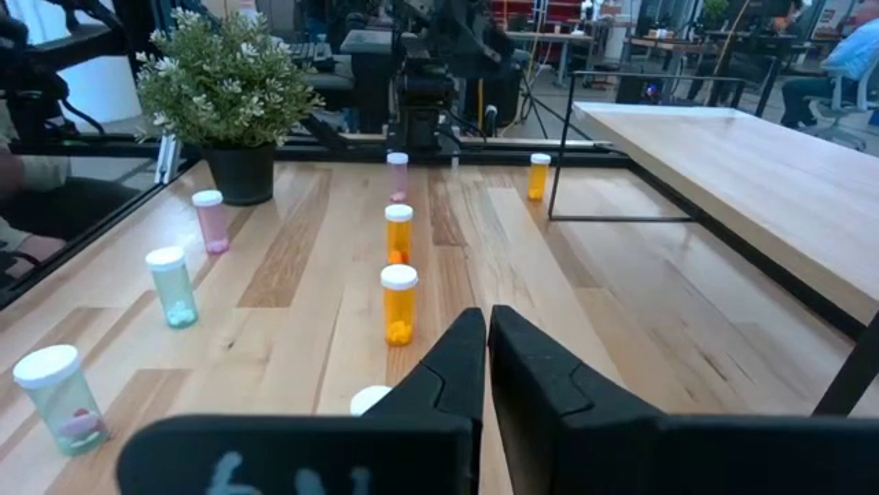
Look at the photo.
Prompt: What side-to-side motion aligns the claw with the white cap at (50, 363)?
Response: Close to 22.0 centimetres left.

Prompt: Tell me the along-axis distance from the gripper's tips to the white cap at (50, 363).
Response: About 10.0 centimetres.

